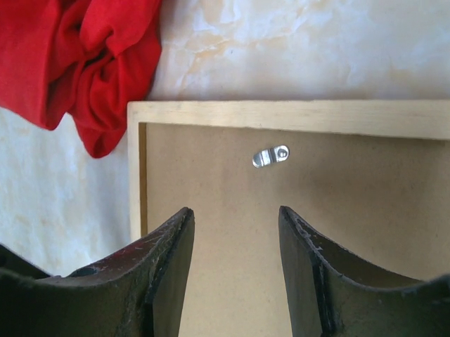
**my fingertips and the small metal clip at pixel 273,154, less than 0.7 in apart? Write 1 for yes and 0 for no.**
0

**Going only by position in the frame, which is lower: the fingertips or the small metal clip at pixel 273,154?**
the fingertips

